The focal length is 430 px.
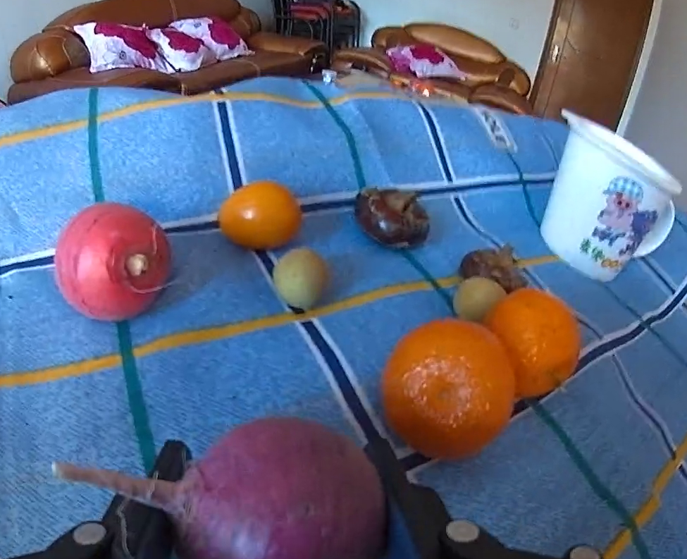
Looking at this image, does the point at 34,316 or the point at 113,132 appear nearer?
the point at 34,316

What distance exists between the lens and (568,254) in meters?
0.288

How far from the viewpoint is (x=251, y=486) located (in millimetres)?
73

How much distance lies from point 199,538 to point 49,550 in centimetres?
3.0

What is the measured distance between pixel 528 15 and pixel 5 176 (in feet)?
13.741

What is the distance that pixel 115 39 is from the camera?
1.720 m

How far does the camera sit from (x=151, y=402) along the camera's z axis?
13.9cm

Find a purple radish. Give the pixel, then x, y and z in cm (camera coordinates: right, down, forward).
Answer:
[282,523], at (-1.0, 4.4, 6.9)

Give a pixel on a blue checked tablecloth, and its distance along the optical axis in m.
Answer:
[7,354], 0.135 m

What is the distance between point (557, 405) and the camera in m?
0.173

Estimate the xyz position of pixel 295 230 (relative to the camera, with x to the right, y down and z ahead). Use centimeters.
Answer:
(-2.4, -2.5, 22.0)

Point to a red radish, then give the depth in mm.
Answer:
(113,262), 144 mm

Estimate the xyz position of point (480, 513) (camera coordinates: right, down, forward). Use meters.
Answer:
(0.051, 0.078, 0.129)

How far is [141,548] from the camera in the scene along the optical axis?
0.061 meters

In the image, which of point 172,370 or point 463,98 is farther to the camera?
point 463,98

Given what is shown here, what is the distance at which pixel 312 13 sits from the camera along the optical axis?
3201 millimetres

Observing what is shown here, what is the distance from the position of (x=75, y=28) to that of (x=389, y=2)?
2.780 m

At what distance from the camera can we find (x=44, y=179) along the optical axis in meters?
0.188

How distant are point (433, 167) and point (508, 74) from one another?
3.455 meters

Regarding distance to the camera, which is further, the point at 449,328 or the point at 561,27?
the point at 561,27
